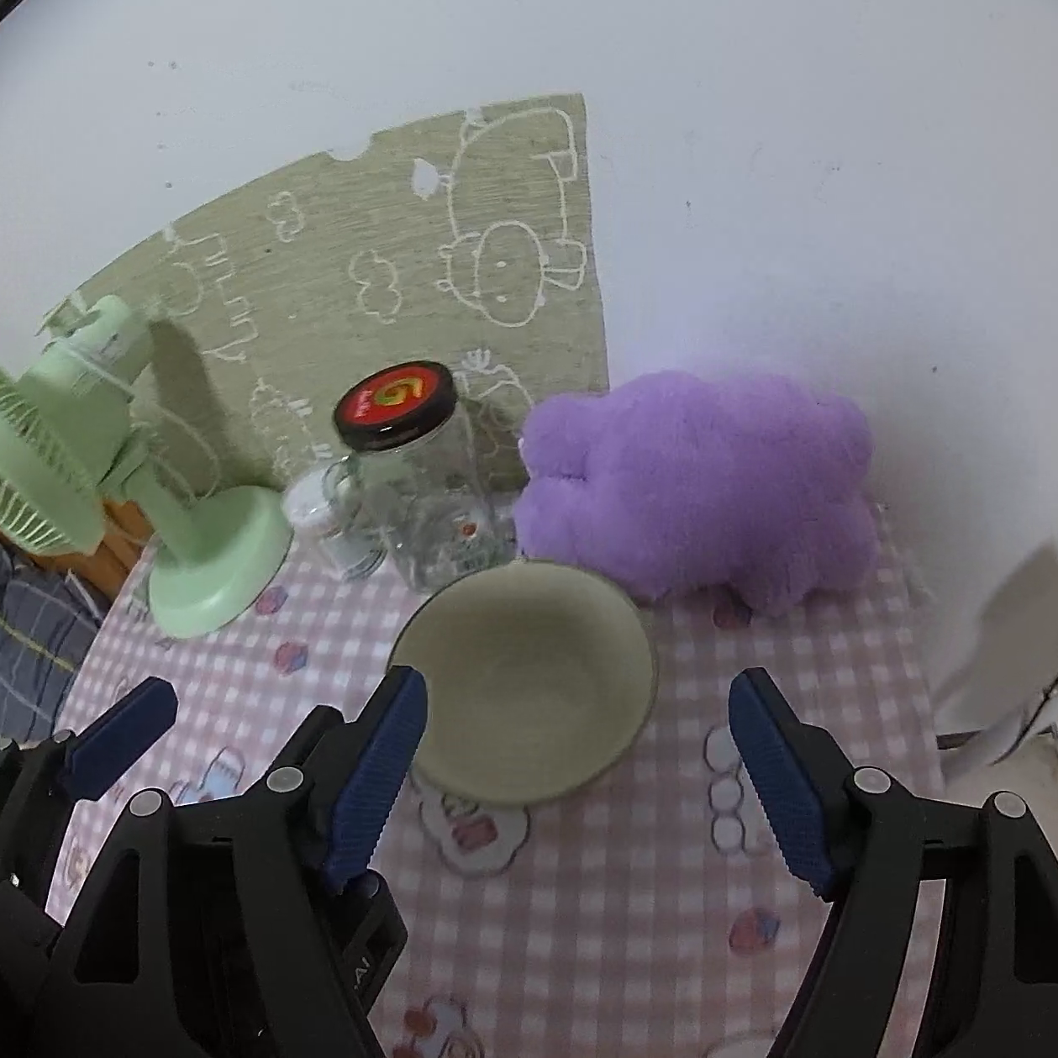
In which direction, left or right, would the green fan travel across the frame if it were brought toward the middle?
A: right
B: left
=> A
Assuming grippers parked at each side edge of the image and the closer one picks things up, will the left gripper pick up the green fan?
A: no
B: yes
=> B
